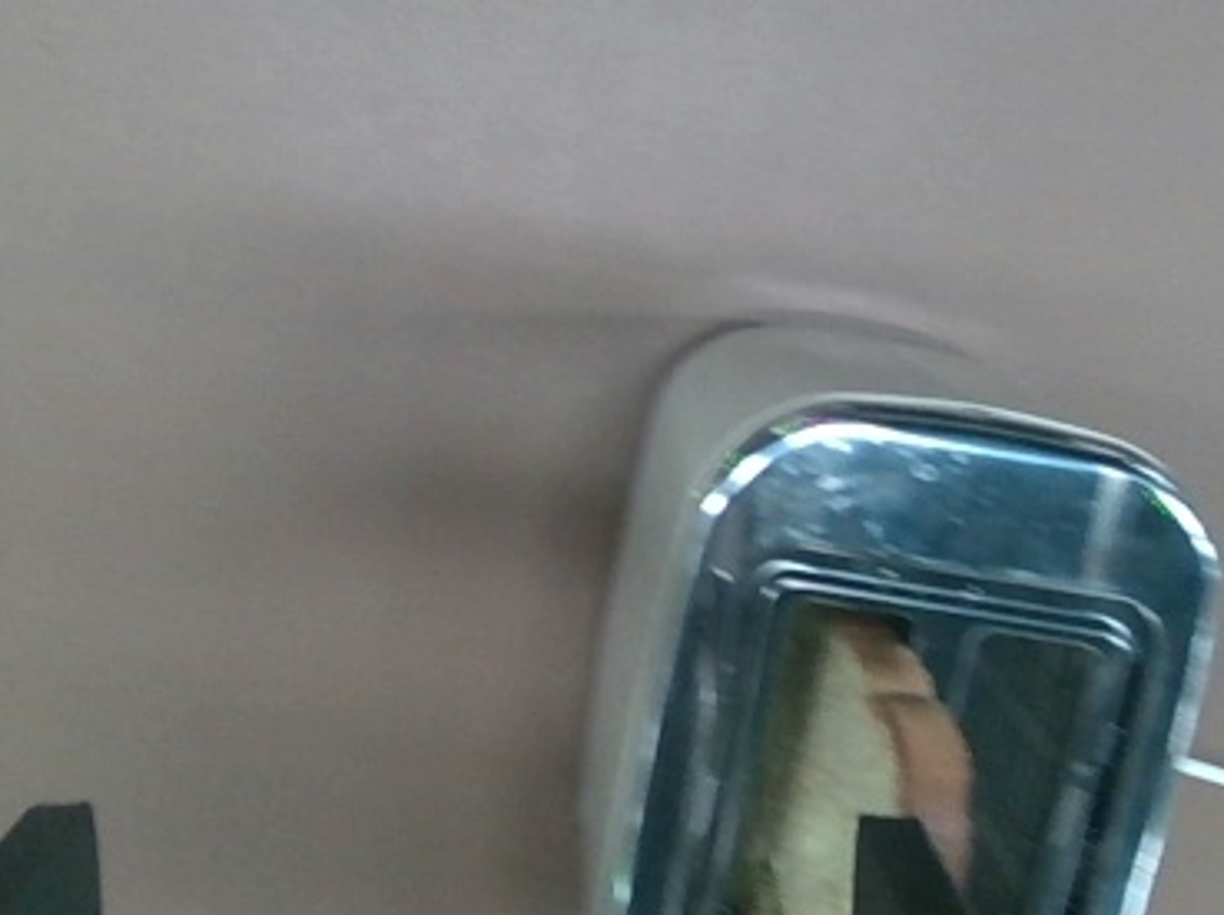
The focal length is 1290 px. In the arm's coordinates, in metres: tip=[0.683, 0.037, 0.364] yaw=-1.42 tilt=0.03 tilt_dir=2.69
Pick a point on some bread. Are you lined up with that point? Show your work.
Bread: at (867, 737)
Where the gripper would land: (557, 394)
Offset right in the image ≈ 0.086 m
Offset up in the image ≈ -0.061 m
Image right, in the arm's axes = (cos(yaw), sin(yaw)) = (cos(-1.42), sin(-1.42)) = (0.150, -0.989)
Image up, in the arm's axes = (-sin(yaw), cos(yaw)) = (0.989, 0.150)
Move = offset right × image right + offset up × image up = 0.086 × (0.150, -0.989) + (-0.061) × (0.989, 0.150) = (-0.047, -0.094) m
New position = tip + move = (0.683, 0.037) + (-0.047, -0.094) = (0.636, -0.057) m
Distance to move = √((-0.047)² + (-0.094)²) = 0.105 m
Lined up (within 0.02 m)? 0.105 ≥ 0.02, so no
